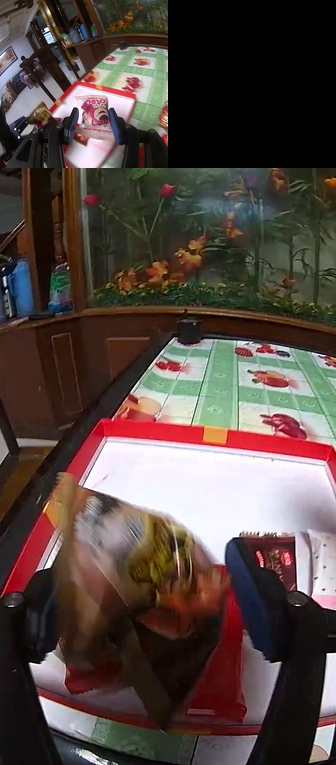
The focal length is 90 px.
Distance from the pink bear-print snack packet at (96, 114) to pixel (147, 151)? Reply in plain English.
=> The real-world distance between pixel (147, 151) and the pink bear-print snack packet at (96, 114) is approximately 76 millimetres.
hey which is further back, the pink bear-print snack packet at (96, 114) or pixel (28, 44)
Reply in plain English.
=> Of the pink bear-print snack packet at (96, 114) and pixel (28, 44), the more distant from the viewpoint is pixel (28, 44).
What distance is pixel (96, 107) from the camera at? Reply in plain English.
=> The estimated depth of pixel (96, 107) from the camera is 109 millimetres.
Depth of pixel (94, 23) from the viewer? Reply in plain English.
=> The distance between the lens and pixel (94, 23) is 1201 millimetres.
